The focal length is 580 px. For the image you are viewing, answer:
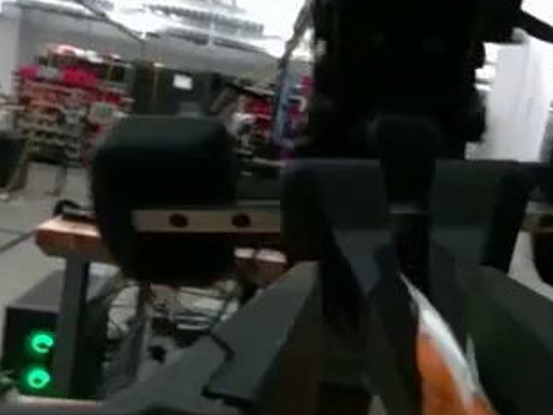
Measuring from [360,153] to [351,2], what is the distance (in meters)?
0.05

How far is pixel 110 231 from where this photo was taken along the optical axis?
0.634ft

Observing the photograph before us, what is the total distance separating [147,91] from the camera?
17.437ft

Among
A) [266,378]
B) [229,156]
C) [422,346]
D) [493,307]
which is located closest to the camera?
[266,378]

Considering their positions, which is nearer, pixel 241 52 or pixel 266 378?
pixel 266 378

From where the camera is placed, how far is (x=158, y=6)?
5.20 m

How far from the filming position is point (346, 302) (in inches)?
6.61

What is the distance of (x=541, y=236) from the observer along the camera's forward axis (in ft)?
0.67

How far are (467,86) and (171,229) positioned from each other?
0.11 metres

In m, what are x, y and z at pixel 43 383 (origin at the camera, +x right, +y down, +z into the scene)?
(-0.697, 0.535, 1.861)

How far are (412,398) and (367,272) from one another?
0.04 meters

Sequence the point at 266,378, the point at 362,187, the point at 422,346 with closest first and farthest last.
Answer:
1. the point at 266,378
2. the point at 422,346
3. the point at 362,187

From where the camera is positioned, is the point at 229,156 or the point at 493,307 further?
the point at 229,156

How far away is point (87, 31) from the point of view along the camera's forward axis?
5290 millimetres

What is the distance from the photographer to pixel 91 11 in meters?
5.26

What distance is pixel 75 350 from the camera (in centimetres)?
170.7

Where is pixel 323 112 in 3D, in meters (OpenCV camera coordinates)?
(0.017, -0.033, 0.198)

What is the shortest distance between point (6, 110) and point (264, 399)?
5857 mm

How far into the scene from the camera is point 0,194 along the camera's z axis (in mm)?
5370

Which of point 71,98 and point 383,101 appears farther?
point 71,98

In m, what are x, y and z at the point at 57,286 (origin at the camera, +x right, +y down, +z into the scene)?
(-0.750, 0.274, 2.124)

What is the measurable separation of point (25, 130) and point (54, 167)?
397 millimetres
